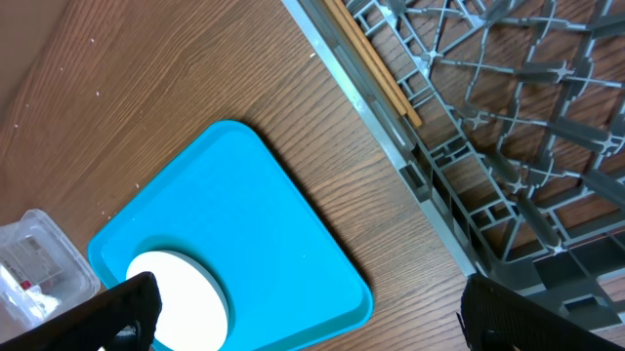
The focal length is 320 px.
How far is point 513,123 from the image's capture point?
27.4cm

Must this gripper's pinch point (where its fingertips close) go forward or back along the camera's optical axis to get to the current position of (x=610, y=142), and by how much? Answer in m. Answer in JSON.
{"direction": "forward", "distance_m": 0.122}

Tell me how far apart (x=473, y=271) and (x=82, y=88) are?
1.735ft

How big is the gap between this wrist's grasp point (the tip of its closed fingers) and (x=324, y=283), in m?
0.324

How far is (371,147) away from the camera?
33.4cm

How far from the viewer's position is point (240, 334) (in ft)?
1.573

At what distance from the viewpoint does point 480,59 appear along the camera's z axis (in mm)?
271

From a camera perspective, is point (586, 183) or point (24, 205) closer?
point (586, 183)

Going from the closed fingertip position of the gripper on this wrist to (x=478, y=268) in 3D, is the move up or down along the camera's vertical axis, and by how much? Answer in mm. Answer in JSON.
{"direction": "down", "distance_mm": 35}

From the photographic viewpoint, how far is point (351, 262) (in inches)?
15.03

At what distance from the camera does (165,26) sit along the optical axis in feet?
1.225

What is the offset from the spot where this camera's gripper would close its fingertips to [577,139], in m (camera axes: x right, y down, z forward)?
(0.202, -0.061, 0.142)

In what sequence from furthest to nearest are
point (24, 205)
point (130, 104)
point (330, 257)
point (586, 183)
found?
point (24, 205) > point (130, 104) > point (330, 257) > point (586, 183)

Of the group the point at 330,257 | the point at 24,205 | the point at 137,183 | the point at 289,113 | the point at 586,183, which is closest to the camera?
the point at 586,183

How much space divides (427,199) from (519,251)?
0.508ft

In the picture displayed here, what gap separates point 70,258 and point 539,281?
686 millimetres

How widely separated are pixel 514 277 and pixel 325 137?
224 millimetres

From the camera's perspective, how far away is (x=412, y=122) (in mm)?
305

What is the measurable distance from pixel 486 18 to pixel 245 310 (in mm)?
454

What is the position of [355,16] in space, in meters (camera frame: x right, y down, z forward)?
(0.042, -0.144, 0.287)

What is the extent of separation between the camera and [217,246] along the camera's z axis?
44.3 centimetres

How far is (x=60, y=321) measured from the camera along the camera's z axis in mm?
64

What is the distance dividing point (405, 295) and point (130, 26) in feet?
1.538

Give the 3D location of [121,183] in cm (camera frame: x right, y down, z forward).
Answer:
(-28.4, 1.5, 47.5)

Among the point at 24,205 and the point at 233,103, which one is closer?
the point at 233,103

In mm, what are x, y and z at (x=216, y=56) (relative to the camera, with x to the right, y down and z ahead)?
(-108, -136, 363)

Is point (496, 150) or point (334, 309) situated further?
point (334, 309)
